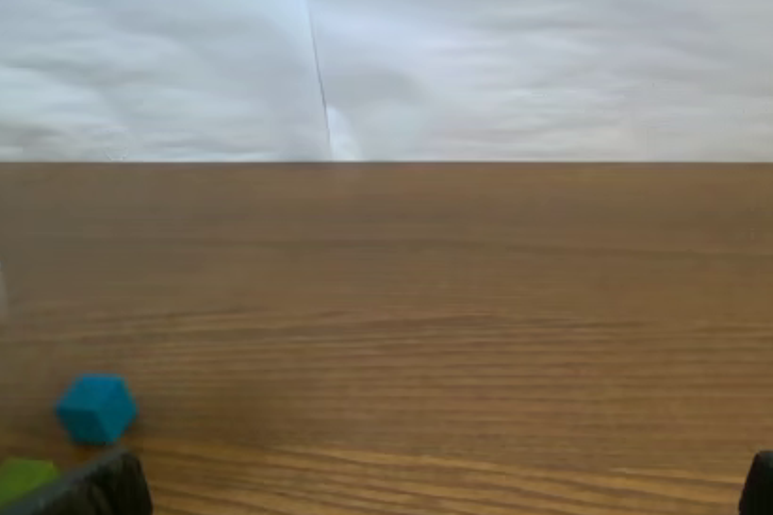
Input: Before I do anything, I need to know how wide the blue cube @ <95, 408> is. (Unit: centimetres) Round it. Spell it out.
Output: Four centimetres
Input: how far is it the smaller green cube @ <19, 476> to the blue cube @ <95, 408>
(Unit: centimetres) Round it. Spell it out.
Output: Five centimetres
Input: What depth does the camera see the blue cube @ <95, 408> at in centimetres? Round it. Spell it out.
Output: Thirty-three centimetres
